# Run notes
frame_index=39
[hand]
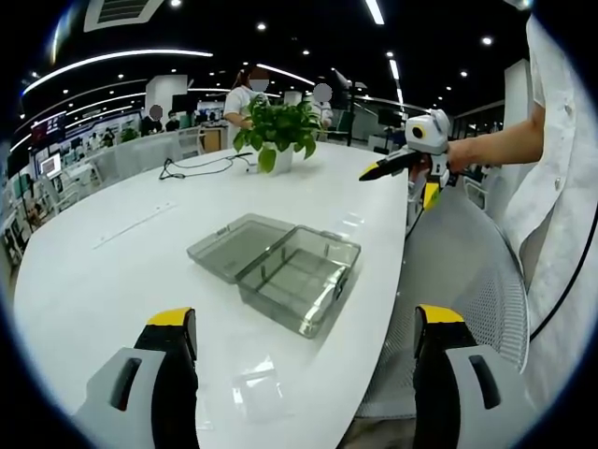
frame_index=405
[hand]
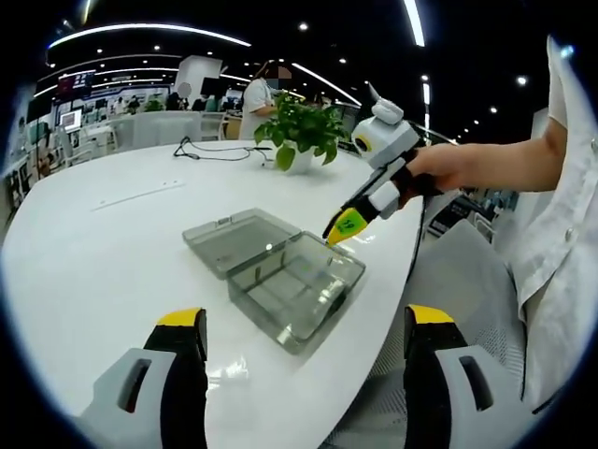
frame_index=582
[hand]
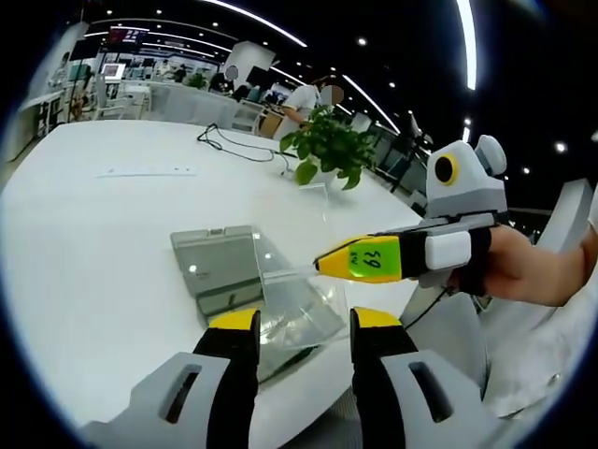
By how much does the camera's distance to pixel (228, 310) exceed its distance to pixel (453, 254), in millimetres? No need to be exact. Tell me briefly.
Approximately 142 mm.
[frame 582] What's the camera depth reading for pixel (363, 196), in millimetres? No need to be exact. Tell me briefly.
Approximately 1046 mm.
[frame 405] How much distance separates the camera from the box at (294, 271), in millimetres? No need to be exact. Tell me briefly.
Somewhere near 295 mm.
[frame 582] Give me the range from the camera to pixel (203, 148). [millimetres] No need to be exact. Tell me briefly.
About 634 mm.
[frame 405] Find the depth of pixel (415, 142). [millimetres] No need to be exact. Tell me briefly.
Looks like 201 mm.
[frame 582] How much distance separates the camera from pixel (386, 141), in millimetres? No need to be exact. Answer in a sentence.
That's 4385 mm.
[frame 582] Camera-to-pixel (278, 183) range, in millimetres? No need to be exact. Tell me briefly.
656 mm.
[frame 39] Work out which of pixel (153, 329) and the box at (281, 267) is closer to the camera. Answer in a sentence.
It's pixel (153, 329).
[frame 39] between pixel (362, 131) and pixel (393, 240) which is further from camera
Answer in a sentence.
Pixel (362, 131) is farther.
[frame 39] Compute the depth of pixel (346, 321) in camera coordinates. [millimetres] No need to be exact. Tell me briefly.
Around 229 mm.
